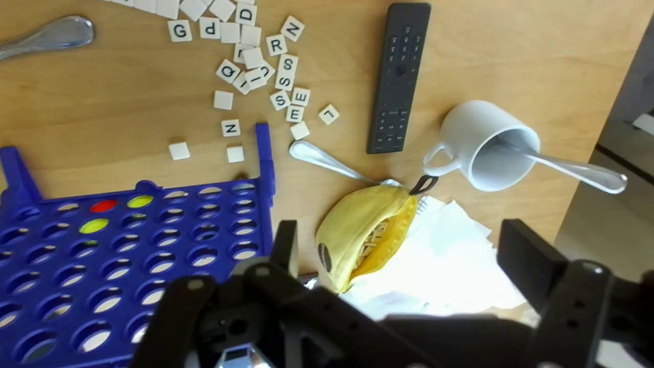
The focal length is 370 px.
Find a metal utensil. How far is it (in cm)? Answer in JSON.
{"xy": [577, 170], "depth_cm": 38.7}
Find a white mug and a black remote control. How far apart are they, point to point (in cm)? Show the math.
White mug: at (465, 130), depth ≈ 43.0 cm
Black remote control: at (400, 78), depth ≈ 42.1 cm
Gap in the image plane ≈ 9.5 cm
Depth gap = 43.0 − 42.1 = 0.9 cm
Total distance = √(gap in the image plane² + depth gap²) = √(9.5² + 0.9²) = 9.5 cm
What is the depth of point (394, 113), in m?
0.447
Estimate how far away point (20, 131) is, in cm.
39.9
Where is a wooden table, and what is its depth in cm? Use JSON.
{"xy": [340, 56], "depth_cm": 41.7}
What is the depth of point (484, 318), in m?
0.095
